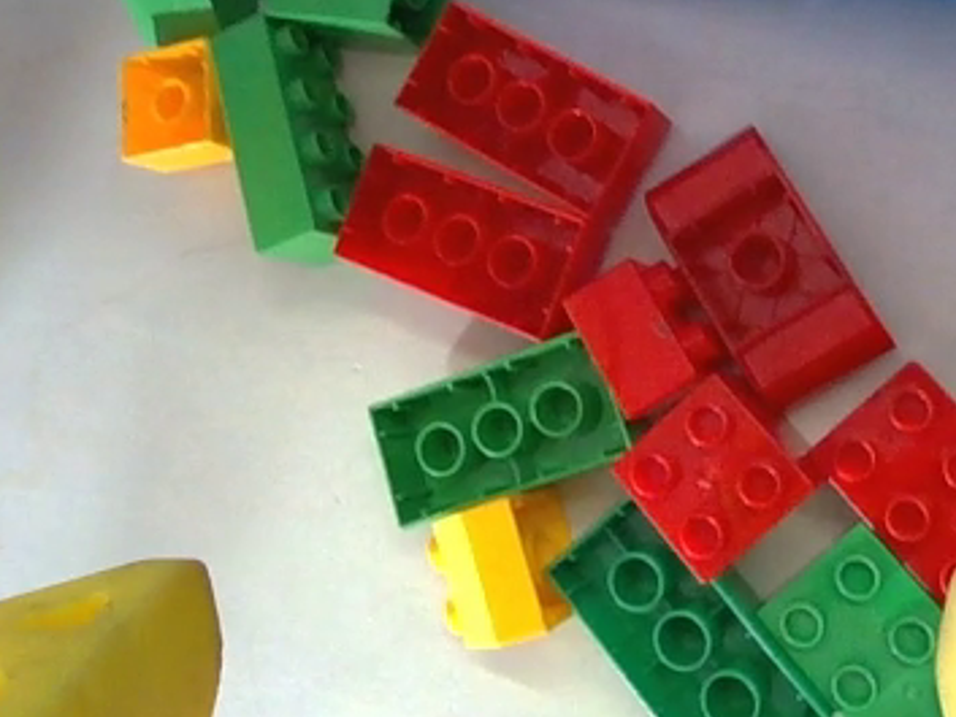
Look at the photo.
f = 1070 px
(1) left or right to line up w/ the long green brick at (296, 160)?
Solution: left
(2) Looking at the image, is the small orange cube at (171, 106) situated on the gripper's left or right?
Solution: left
(3) Give the along-axis distance from the fingertip plane to the long green brick at (296, 160). Roughly is fine.
Solution: 7 inches
(4) What advance is still needed to bring the fingertips level with the small orange cube at (171, 106)? Roughly is fine.
Solution: 9 inches
